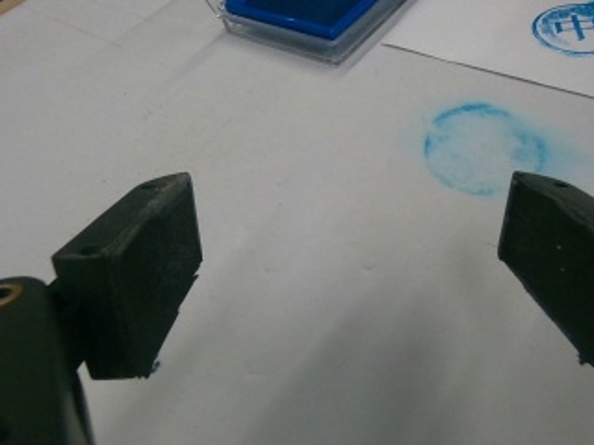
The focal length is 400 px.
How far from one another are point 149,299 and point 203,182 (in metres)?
0.11

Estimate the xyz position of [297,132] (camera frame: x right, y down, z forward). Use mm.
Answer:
(1, -41, 185)

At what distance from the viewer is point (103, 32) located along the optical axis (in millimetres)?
291

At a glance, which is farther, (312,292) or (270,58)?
(270,58)

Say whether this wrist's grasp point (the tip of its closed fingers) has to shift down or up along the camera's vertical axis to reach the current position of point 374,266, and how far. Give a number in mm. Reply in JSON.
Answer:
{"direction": "down", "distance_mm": 20}

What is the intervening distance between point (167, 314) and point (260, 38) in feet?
0.63

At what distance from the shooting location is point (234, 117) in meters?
0.20

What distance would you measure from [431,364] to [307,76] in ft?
0.50

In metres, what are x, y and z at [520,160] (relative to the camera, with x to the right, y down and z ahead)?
(0.086, -0.024, 0.147)

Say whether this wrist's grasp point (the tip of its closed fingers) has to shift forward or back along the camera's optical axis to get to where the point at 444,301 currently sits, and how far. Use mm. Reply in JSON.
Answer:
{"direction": "forward", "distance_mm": 18}

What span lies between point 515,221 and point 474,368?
0.05 metres

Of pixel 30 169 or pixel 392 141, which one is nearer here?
pixel 392 141

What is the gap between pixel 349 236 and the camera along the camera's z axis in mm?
148

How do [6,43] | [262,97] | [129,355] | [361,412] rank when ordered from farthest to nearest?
[6,43], [262,97], [361,412], [129,355]

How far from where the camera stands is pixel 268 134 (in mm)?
189

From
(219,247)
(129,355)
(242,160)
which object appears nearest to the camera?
(129,355)

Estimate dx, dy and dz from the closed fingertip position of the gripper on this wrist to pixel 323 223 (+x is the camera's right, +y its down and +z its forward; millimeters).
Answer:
(-3, 5, 47)

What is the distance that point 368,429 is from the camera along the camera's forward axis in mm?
111

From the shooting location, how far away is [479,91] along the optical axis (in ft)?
0.56

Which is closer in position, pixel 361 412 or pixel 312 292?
pixel 361 412

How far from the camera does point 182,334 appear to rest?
0.14 m

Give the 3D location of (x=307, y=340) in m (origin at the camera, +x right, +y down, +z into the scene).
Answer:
(0.003, 0.038, 0.130)

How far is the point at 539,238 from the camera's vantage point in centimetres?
8.4

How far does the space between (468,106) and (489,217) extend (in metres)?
0.06

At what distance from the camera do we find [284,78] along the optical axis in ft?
0.69

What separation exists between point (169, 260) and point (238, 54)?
0.18 m

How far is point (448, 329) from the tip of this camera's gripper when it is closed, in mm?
51
